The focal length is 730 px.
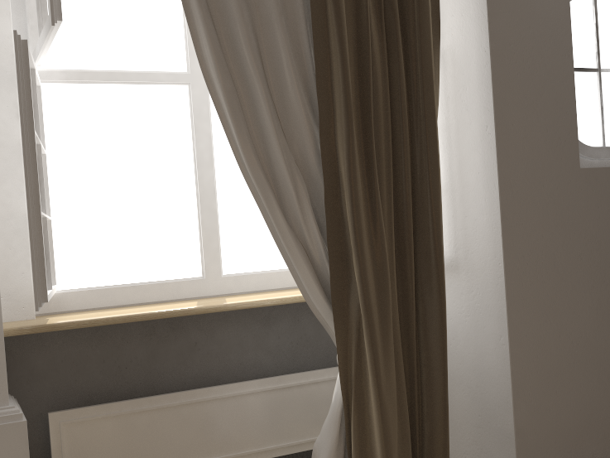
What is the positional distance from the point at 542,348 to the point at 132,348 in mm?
1648

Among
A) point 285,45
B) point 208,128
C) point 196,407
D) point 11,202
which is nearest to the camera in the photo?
point 285,45

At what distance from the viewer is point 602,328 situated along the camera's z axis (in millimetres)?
3002

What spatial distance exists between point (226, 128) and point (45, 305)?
1.15 metres

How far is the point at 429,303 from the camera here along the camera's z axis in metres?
2.74

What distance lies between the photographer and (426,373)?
2739 millimetres

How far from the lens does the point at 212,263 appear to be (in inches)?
131

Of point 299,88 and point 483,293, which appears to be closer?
point 299,88

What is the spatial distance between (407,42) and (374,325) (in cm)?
106

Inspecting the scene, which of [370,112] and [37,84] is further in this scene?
[37,84]

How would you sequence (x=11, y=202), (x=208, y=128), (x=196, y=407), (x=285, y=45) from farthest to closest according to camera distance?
(x=208, y=128) > (x=196, y=407) > (x=11, y=202) > (x=285, y=45)

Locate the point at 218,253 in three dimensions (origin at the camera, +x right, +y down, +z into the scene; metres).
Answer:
(-0.40, 0.11, 3.35)

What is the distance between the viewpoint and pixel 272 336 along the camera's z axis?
11.0 feet

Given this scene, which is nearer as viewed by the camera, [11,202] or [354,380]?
[354,380]

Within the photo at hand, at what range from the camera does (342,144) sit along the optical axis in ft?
8.42

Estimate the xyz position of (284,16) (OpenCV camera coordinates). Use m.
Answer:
(-0.07, -0.75, 2.60)

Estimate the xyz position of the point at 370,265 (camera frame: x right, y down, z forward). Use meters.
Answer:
(0.23, 0.13, 2.59)

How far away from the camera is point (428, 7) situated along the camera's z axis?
277 centimetres

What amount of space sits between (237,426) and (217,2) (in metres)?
1.73

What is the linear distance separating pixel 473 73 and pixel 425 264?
767 millimetres

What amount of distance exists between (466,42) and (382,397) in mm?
1400

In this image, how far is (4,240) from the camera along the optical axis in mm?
2839

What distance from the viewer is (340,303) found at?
260 cm
